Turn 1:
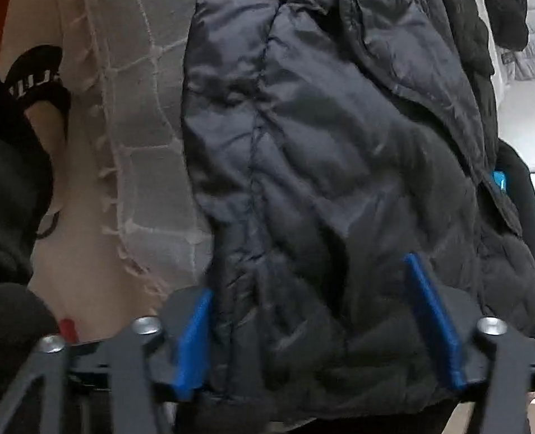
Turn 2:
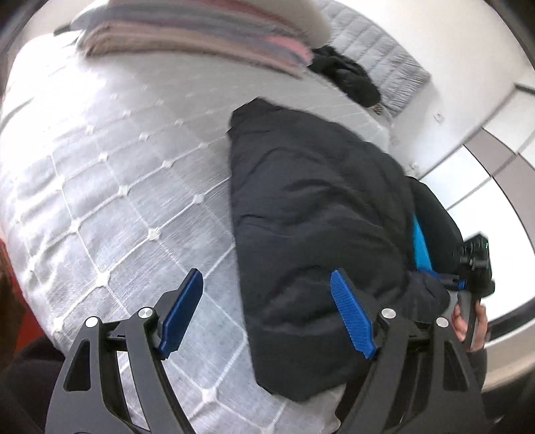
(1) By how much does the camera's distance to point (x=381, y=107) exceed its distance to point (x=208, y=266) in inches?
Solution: About 41.3 inches
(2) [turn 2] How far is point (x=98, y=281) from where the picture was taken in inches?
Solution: About 5.5 inches
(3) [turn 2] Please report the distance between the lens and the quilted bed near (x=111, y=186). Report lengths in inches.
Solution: About 7.4 inches
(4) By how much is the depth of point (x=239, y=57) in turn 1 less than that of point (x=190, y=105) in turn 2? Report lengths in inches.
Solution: 8.0 inches
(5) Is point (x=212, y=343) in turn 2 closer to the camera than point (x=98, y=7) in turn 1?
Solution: Yes
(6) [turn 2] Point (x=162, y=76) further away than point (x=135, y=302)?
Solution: Yes
